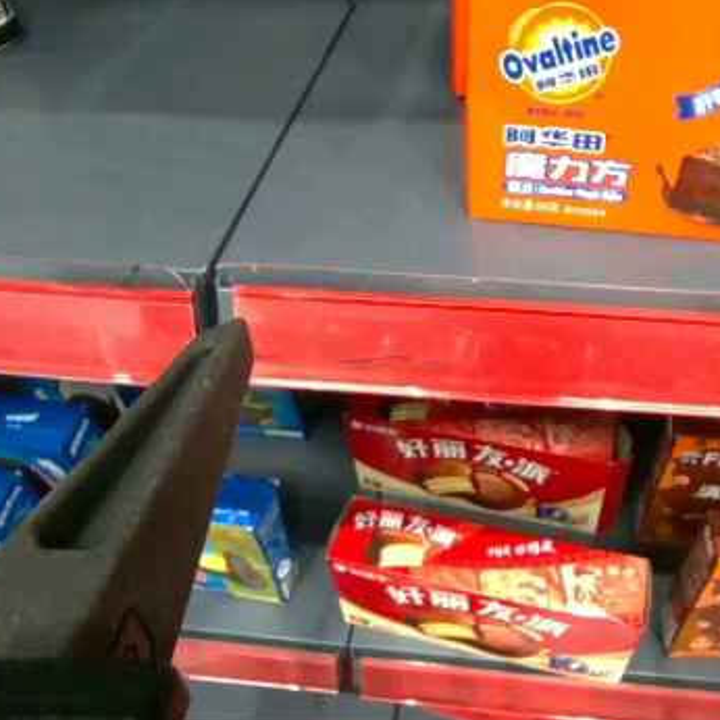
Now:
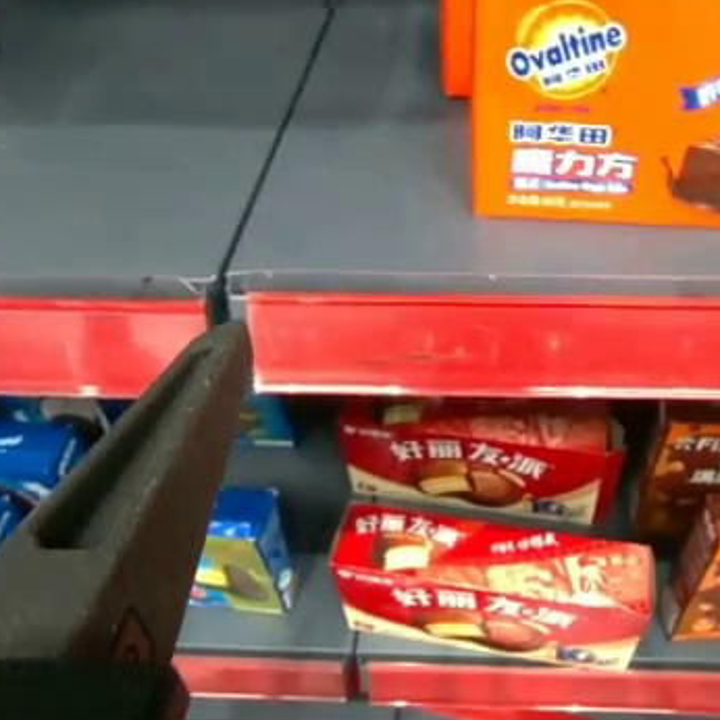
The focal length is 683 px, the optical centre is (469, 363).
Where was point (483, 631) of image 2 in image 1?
[476, 634]
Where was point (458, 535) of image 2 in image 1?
[455, 537]
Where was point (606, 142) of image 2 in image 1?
[600, 149]
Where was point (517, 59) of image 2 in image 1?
[509, 61]
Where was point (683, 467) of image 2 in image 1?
[689, 481]
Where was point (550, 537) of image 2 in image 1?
[547, 544]
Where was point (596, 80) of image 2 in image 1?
[589, 85]
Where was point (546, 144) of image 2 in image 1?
[539, 148]
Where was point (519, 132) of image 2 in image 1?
[512, 135]
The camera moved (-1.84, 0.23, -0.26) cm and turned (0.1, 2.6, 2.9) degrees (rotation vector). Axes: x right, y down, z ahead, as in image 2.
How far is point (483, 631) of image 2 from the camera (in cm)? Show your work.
Same point in image 1: (476, 634)
Lens distortion: small
With the camera's turn undone = (476, 634) rotated by (-0.1, -2.6, -2.9) degrees = (459, 635)
Disparity in x = 459 - 483 = -24 px
Pixels from centre = 459 - 469 = -10 px
Depth = (focal length · move right - pixels from centre · move ahead) / disparity = (683 · (-1.84) - (-10) · (-0.26)) / (-24) = (-1256.72 - 2.6) / (-24) = -1259.32 / (-24) = 52.5 cm
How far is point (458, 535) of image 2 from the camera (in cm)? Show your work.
Same point in image 1: (455, 537)
Lens distortion: small
With the camera's turn undone = (455, 537) rotated by (-0.1, -2.6, -2.9) degrees = (433, 540)
Disparity in x = 433 - 458 = -25 px
Pixels from centre = 433 - 469 = -36 px
Depth = (focal length · move right - pixels from centre · move ahead) / disparity = (683 · (-1.84) - (-36) · (-0.26)) / (-25) = (-1256.72 - 9.36) / (-25) = -1266.08 / (-25) = 50.6 cm
